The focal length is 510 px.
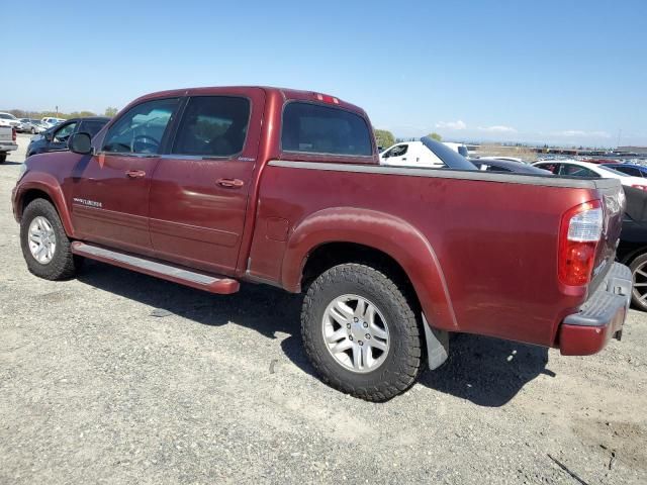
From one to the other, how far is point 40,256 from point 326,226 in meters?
3.58

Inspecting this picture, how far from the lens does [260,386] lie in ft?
10.9

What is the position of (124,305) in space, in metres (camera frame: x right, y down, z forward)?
(-1.80, 0.57, 4.64)

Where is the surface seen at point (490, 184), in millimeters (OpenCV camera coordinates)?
(854, -297, 2619)

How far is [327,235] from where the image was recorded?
124 inches

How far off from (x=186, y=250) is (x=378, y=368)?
178 centimetres

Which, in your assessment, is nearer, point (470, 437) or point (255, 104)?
point (470, 437)

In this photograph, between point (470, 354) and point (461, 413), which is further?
point (470, 354)

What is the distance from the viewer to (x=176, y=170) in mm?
3945

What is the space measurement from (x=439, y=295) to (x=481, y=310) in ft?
0.76

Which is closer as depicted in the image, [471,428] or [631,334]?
[471,428]

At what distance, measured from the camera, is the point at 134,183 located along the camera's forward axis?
4246 millimetres

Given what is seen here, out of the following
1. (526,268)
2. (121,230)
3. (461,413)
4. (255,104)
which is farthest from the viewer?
(121,230)

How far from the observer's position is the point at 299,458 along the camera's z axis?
8.54 feet

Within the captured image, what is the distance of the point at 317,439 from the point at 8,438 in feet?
5.18

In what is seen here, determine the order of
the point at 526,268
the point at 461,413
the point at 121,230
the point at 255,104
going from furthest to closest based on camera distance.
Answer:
the point at 121,230, the point at 255,104, the point at 461,413, the point at 526,268

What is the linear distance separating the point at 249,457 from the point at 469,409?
1.43 metres

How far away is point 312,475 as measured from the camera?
248 cm

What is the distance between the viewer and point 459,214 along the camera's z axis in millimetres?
2686

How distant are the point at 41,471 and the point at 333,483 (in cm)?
135

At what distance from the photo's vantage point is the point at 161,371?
3.43m

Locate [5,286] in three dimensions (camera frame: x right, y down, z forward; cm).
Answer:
(-306, 42, 494)

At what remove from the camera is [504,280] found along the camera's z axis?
103 inches
